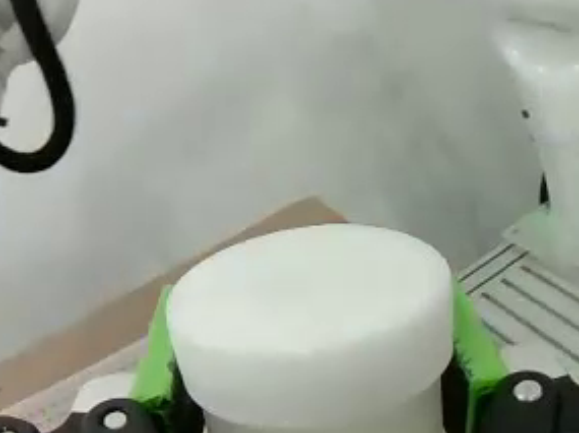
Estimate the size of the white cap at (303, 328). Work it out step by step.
Physical size ~ 4.6 cm
Edge pixels: (173, 346), (451, 309)
Size in the image = sqrt((451 - 173)**2 + (346 - 309)**2) = 280 px
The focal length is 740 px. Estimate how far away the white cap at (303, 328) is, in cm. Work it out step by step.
Distance from the camera = focal length * physical size / size in the image = 740 * 4.6 / 280 = 12.2 cm
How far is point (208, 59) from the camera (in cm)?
142.0
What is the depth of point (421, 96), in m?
1.589
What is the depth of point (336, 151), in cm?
154.5
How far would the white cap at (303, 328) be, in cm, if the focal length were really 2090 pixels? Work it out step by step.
Distance from the camera = focal length * physical size / size in the image = 2090 * 4.6 / 280 = 34.3 cm
